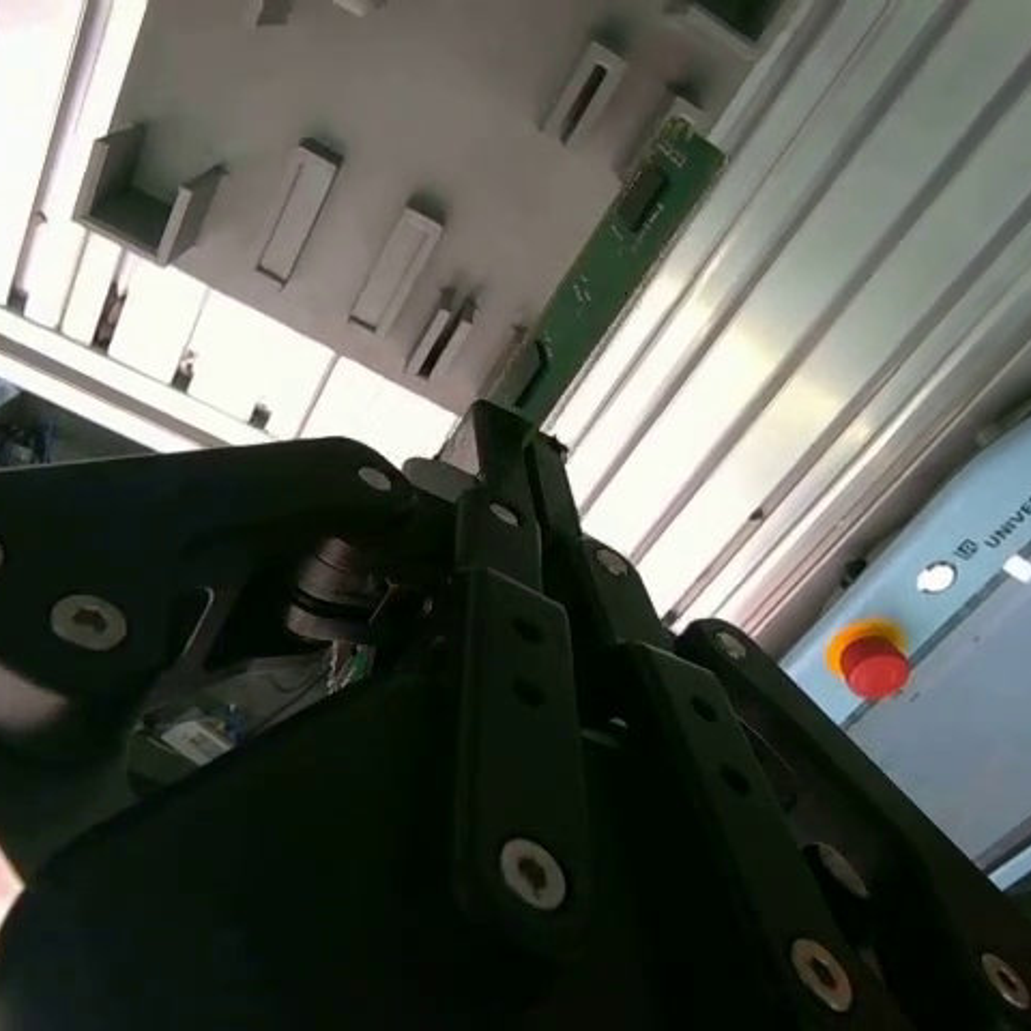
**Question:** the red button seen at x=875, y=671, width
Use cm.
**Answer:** 2.8 cm

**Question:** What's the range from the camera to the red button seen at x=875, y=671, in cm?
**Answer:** 39.5 cm

